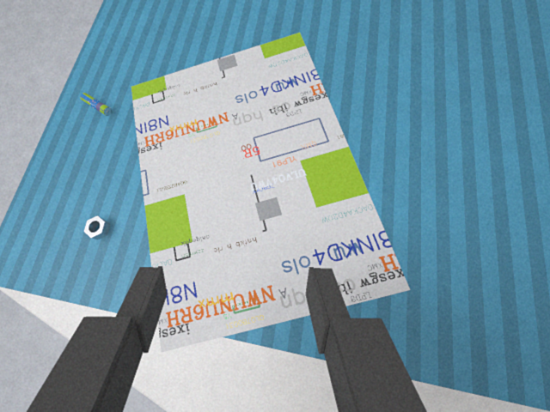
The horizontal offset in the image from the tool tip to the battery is 171mm left.
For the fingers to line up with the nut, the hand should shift 149mm left.
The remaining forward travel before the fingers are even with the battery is 241mm.
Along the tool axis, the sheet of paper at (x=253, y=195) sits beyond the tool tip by 138mm.
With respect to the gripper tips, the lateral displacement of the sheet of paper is 11mm right.
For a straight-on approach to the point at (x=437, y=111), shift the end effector 187mm right and 51mm up.
